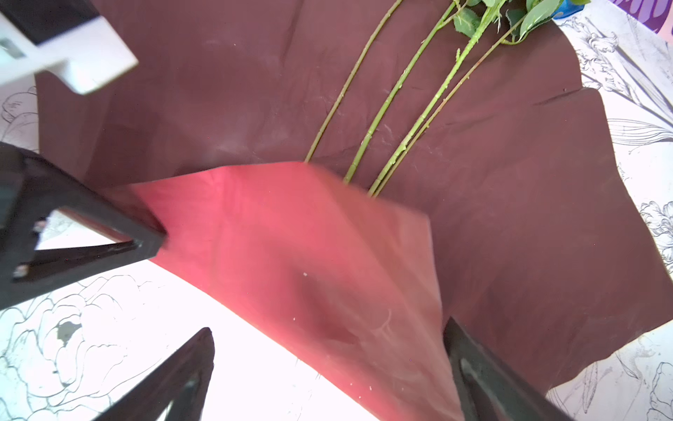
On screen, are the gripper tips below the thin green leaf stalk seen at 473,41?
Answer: yes
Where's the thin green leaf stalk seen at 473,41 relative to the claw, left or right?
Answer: right
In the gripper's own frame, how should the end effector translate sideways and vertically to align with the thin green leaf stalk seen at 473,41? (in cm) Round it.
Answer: 16 centimetres right, 12 centimetres up
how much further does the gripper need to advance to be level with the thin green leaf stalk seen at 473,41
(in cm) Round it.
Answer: 24 centimetres
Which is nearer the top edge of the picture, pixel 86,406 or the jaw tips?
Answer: the jaw tips
